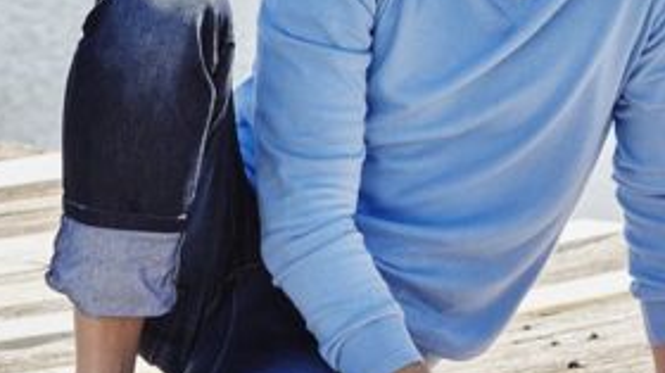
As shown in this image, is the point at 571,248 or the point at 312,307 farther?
the point at 571,248

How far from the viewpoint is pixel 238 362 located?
3.31m

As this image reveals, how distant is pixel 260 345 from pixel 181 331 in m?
0.09

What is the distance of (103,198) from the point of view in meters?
3.18

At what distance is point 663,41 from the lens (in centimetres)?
341

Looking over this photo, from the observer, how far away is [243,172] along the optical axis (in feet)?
10.9

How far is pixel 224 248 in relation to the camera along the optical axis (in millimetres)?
3324

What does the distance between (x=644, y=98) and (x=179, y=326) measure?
0.57 meters

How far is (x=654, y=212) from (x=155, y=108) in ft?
2.14

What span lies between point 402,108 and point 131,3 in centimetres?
34

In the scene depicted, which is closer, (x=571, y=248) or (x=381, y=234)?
(x=381, y=234)

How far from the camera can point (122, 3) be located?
10.3 ft

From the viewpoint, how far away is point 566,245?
16.0 feet

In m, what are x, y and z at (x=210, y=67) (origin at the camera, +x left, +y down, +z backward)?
(0.12, -0.12, -3.19)

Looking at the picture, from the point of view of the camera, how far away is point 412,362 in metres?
3.16

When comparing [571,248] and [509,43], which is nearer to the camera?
[509,43]

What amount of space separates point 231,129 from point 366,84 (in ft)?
0.50

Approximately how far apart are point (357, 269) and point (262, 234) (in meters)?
0.13

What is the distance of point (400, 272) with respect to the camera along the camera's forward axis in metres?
3.37

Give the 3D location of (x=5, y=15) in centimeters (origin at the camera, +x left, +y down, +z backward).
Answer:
(96, -50, -922)

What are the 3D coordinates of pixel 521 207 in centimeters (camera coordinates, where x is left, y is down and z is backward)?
(-20, 2, -339)
